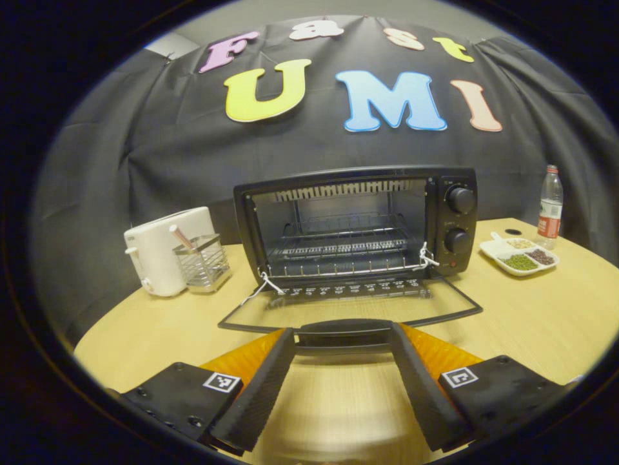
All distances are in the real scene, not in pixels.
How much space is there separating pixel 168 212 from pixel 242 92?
0.593 m

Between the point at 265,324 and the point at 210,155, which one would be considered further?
the point at 210,155

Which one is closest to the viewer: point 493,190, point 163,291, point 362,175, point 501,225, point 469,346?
point 469,346

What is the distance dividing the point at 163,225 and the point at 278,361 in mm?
398

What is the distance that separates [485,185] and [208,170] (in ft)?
3.254

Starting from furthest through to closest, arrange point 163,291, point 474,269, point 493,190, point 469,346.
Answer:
point 493,190 → point 163,291 → point 474,269 → point 469,346

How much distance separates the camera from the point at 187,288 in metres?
0.413

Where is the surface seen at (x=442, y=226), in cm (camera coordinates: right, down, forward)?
(19.2, -1.1, 25.4)

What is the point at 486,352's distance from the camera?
12.3 centimetres

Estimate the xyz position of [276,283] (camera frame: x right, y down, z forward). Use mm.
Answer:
(-58, 97, 340)

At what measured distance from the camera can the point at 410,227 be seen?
0.349 metres

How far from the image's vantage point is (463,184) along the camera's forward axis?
226 mm

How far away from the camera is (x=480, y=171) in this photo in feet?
1.680

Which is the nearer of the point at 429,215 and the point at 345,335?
the point at 345,335

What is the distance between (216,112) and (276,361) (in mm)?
824

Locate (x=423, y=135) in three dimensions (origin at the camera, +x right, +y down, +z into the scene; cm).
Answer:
(36.6, -37.0, 53.6)

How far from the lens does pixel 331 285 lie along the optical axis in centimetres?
32.8

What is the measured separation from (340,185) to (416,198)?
0.139 metres

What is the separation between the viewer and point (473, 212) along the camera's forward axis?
0.774ft

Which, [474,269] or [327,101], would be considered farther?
[327,101]

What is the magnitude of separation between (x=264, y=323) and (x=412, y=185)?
31.1 cm

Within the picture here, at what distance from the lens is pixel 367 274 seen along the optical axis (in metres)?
0.315

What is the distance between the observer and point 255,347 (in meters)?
0.113
